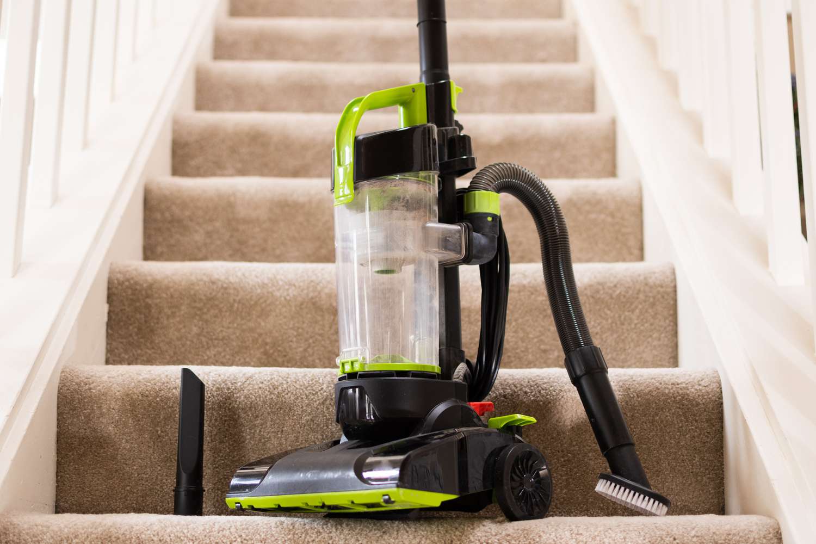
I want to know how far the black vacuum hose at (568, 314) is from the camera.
5.2 ft
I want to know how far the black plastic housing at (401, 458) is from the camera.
4.4 ft
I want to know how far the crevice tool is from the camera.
5.2 ft
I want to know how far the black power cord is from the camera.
5.2 ft
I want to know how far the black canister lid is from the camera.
4.9 ft
